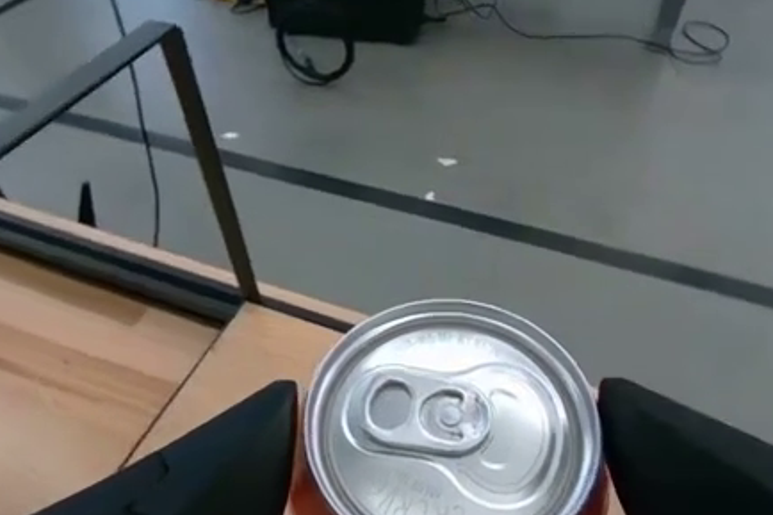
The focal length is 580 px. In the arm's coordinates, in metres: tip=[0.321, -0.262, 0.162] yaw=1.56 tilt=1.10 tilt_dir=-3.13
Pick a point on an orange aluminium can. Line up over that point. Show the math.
Orange aluminium can: at (449, 494)
Going straight down, the gripper lands at: (456, 397)
Error right in the picture ≈ -0.002 m
Error up in the picture ≈ -0.018 m
Picture right, in the arm's axes = (cos(yaw), sin(yaw)) = (cos(1.56), sin(1.56)) = (0.011, 1.000)
Picture up, in the arm's axes = (-sin(yaw), cos(yaw)) = (-1.000, 0.011)
Move = error right · picture right + error up · picture up = -0.002 · (0.011, 1.000) + (-0.018) · (-1.000, 0.011) = (0.018, -0.002) m
Target = tip + move = (0.321, -0.262) + (0.018, -0.002) = (0.339, -0.264) m
Length of the move = √(0.018² + (-0.002)²) = 0.018 m
Lined up already (within 0.02 m)? 0.018 < 0.02, so yes
